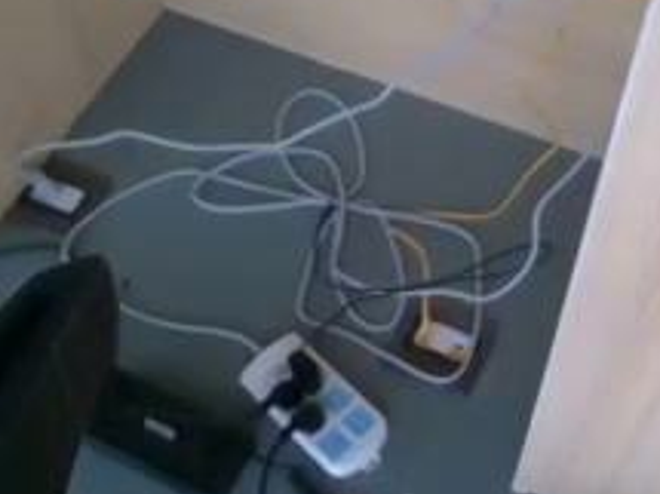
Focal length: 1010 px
In this image, the depth of the surface at (547, 308) is roughly 44.7 inches.
The surface at (7, 59) lies at roughly 46.3 inches from the camera.
The real-world distance between the surface at (547, 308) and the surface at (458, 247) is approximately 5.0 inches.
The estimated distance from the surface at (164, 274) to the surface at (7, 59) is 11.3 inches.
The distance from the camera to the surface at (458, 247) is 46.3 inches.
In this image, the depth of the surface at (198, 130) is roughly 50.5 inches.
